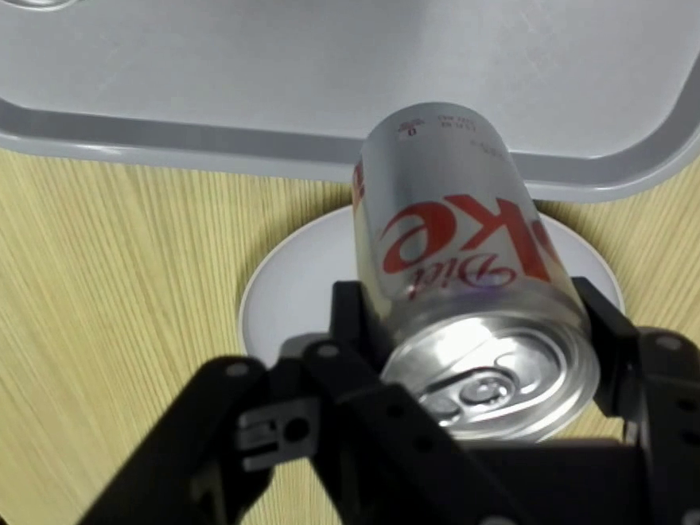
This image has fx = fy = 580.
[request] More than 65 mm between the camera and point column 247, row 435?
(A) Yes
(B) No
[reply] A
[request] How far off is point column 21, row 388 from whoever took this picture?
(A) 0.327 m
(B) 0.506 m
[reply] B
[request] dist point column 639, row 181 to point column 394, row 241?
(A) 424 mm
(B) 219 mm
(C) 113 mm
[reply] B
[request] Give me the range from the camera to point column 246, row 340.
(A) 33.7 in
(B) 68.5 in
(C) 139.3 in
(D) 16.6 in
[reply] D
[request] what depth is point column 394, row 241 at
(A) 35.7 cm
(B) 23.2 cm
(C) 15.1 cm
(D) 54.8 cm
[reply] C
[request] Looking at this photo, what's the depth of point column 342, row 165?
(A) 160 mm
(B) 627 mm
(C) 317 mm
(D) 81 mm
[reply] C
